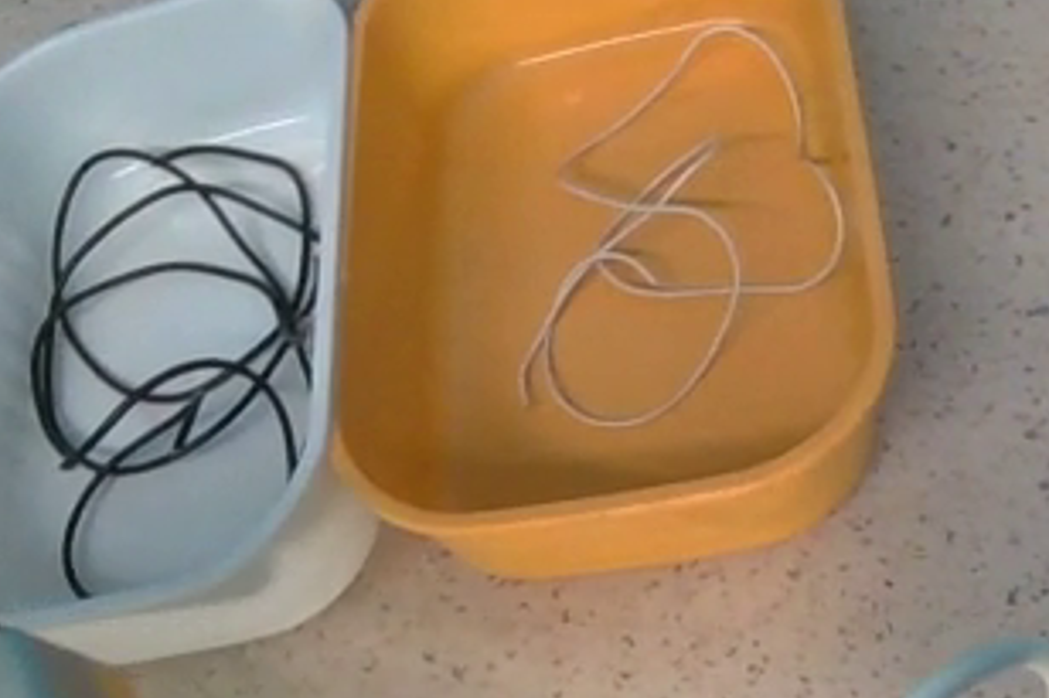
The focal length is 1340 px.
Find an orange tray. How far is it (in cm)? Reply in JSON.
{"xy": [590, 539], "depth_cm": 36.7}
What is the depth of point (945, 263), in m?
0.434
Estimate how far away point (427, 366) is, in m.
0.447
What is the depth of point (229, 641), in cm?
41.2
